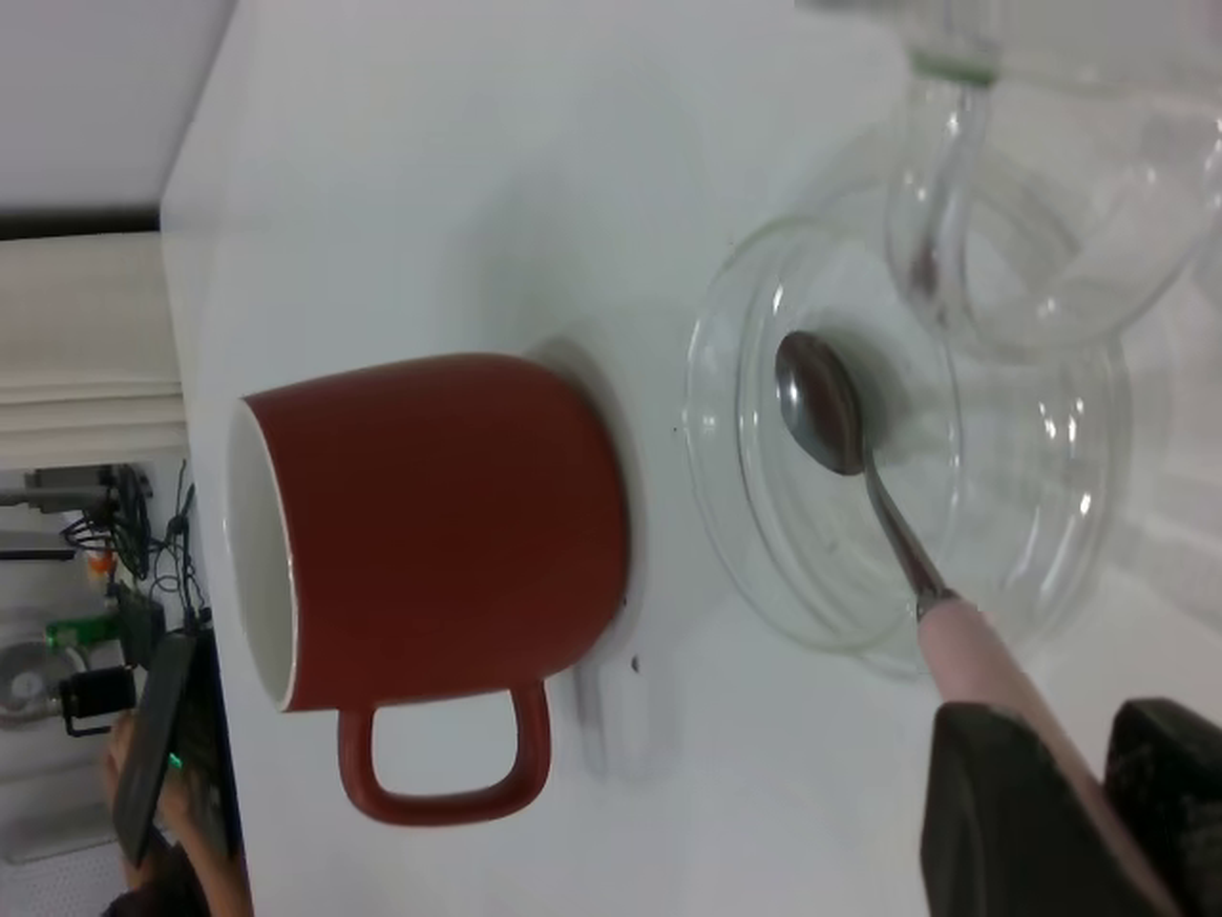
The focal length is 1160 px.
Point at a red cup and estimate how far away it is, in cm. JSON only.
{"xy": [426, 516], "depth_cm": 27.0}
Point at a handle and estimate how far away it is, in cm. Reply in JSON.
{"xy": [499, 801], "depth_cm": 31.4}
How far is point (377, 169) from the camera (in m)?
0.439
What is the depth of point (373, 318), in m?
0.465
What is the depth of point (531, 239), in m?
0.333
